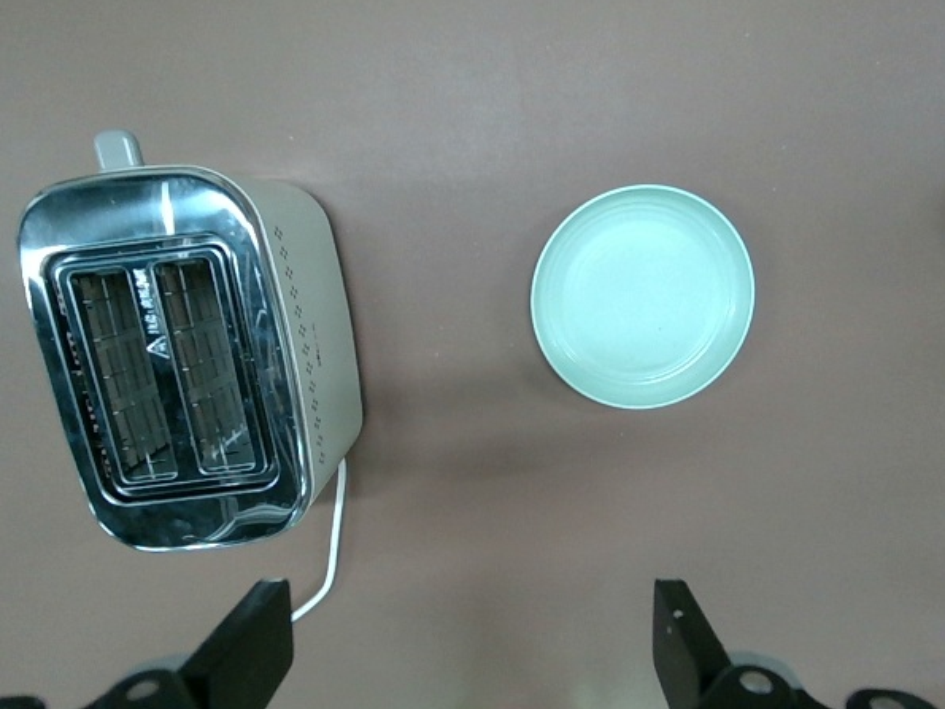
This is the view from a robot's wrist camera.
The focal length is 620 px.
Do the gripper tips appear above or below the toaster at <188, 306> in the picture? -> The gripper tips appear below the toaster at <188, 306> in the picture.
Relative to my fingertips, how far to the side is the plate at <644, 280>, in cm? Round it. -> That's 13 centimetres right.
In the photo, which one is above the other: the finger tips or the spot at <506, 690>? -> In the photo, the finger tips are above the spot at <506, 690>.
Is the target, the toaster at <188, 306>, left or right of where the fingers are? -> For the toaster at <188, 306>, it's left.
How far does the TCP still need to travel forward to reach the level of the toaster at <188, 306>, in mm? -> 235 millimetres more.
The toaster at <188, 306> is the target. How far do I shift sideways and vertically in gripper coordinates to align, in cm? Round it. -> The gripper should go 20 centimetres left and 8 centimetres up.
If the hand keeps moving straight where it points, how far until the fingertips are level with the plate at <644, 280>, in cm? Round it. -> Estimated 41 centimetres.
